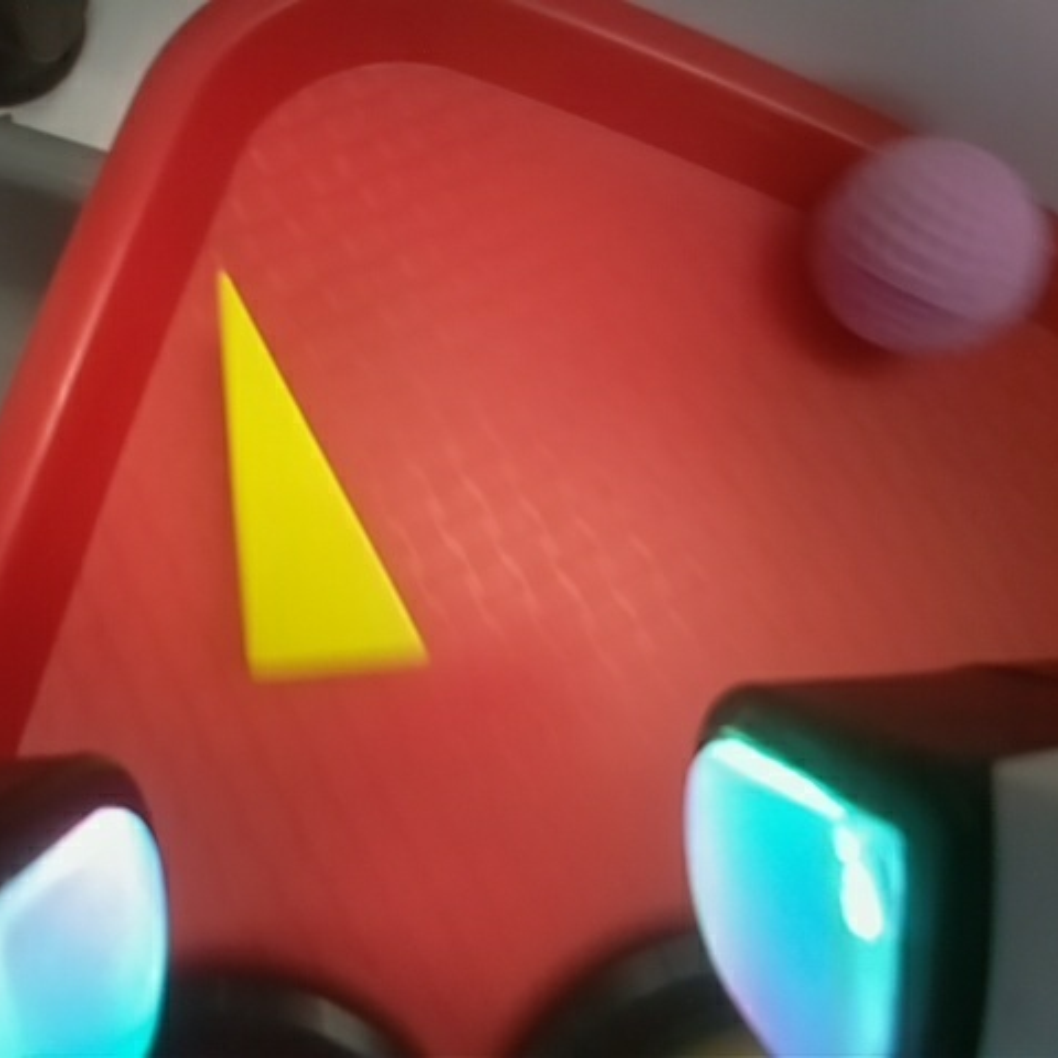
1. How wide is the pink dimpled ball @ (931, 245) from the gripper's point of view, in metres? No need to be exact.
0.04 m
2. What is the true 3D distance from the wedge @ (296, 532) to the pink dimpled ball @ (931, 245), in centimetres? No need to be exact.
12 cm
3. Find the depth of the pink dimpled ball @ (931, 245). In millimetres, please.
122 mm
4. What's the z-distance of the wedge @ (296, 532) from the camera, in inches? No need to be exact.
4 in
